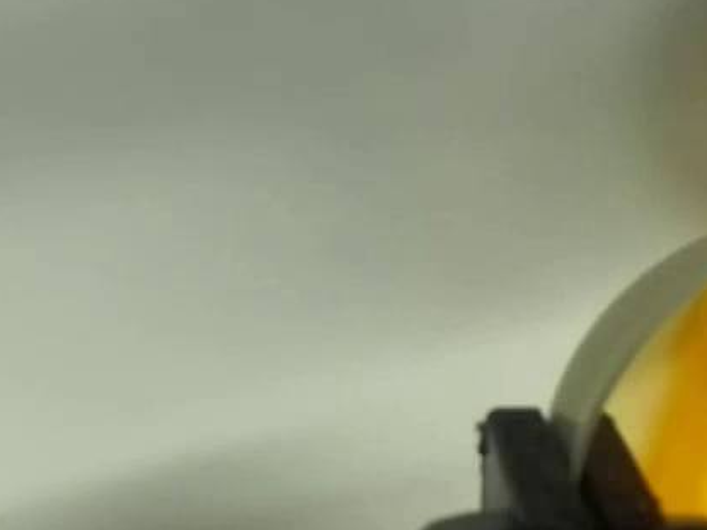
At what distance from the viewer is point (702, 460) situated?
0.585ft

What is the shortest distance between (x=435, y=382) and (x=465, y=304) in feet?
0.06

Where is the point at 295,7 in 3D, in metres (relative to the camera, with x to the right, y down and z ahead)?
(-0.012, -0.051, 0.253)

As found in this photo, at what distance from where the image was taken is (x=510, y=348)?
272mm

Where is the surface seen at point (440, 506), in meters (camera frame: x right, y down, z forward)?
(0.019, 0.055, 0.280)

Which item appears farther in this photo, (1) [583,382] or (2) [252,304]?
(2) [252,304]

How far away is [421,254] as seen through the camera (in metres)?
0.27

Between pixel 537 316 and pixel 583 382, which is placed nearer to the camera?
pixel 583 382

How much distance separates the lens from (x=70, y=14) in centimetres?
25.2

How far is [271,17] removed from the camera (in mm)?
254

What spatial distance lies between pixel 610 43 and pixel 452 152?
1.51 inches

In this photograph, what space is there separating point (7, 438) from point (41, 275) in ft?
0.13

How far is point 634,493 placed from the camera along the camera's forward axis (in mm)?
143

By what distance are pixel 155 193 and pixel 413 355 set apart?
2.56 inches

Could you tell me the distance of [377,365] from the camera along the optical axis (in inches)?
10.69

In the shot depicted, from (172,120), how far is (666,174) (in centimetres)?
10.3

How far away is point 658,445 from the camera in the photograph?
18.4 cm

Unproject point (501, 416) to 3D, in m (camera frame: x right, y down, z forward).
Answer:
(0.020, 0.020, 0.166)

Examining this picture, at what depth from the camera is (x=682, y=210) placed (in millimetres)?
266
